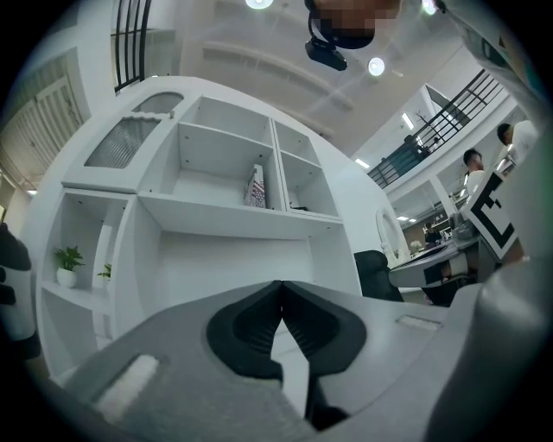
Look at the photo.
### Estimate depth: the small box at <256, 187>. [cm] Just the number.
47.1

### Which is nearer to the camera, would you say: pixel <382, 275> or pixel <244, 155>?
pixel <244, 155>

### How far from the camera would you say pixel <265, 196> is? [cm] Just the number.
51.1

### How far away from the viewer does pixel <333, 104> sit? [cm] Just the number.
331.3

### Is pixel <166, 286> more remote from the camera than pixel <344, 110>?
no

